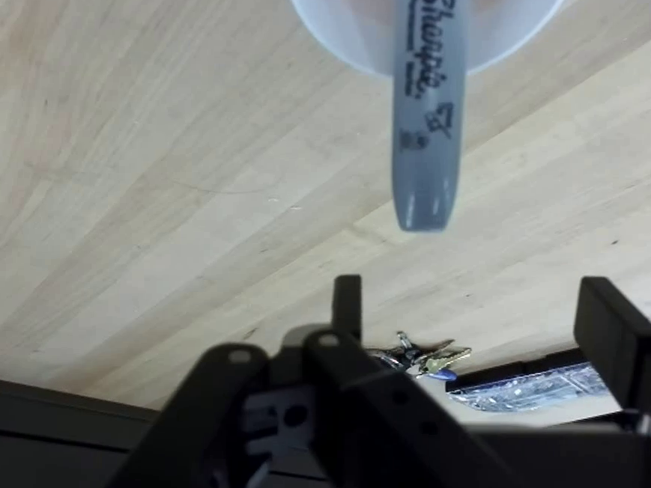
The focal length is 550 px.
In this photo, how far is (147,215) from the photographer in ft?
1.220

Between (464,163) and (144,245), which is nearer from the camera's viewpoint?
(464,163)

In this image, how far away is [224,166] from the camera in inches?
12.84

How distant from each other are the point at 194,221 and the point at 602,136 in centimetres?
25.7

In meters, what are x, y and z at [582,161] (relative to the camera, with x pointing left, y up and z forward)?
(-0.150, 0.048, 0.310)

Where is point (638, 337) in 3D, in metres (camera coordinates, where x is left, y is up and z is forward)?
(-0.074, -0.022, 0.123)

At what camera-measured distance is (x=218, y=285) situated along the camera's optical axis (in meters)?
0.450

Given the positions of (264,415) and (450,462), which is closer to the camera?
(450,462)

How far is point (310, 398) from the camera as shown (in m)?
0.116

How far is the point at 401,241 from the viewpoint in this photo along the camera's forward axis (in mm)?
384

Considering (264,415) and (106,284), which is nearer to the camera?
(264,415)

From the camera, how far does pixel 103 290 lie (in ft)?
1.526

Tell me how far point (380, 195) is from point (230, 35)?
0.134 metres

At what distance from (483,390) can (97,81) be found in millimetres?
515

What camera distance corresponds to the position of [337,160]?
0.316m

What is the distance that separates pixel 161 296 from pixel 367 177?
9.16 inches

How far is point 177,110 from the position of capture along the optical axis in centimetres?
29.1

